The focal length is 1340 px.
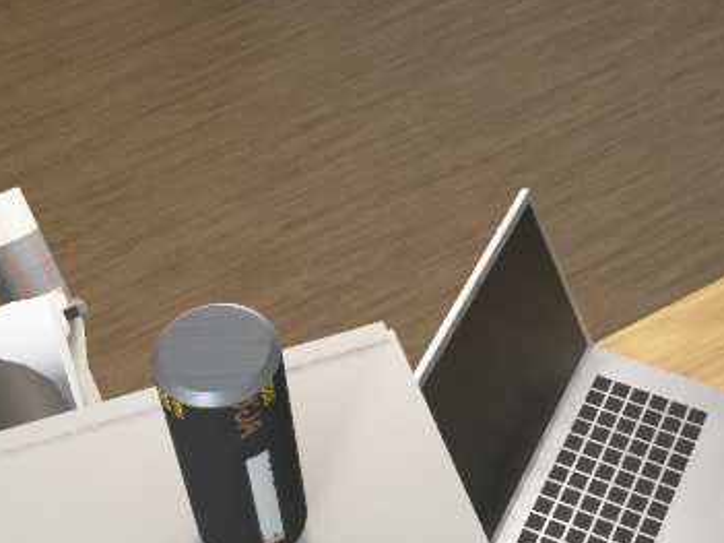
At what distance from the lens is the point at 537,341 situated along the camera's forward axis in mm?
1235

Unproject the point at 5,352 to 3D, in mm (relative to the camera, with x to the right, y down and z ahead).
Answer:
(-262, 59, 981)

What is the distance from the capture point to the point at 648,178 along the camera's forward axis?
2799 millimetres

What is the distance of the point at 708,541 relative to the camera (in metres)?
1.175

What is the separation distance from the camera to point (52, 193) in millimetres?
2865

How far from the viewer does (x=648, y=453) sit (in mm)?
1240

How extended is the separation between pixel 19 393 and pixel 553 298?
1.740ft

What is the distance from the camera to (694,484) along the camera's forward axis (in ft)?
3.988

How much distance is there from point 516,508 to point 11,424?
49.4cm

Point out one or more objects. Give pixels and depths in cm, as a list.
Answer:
- can (232,430): 53.5 cm
- laptop (605,480): 122.2 cm

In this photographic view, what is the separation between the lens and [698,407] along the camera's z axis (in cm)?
127.2

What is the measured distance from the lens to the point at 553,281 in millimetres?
1257

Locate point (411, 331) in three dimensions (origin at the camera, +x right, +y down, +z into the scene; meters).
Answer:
(0.095, 0.115, 2.562)
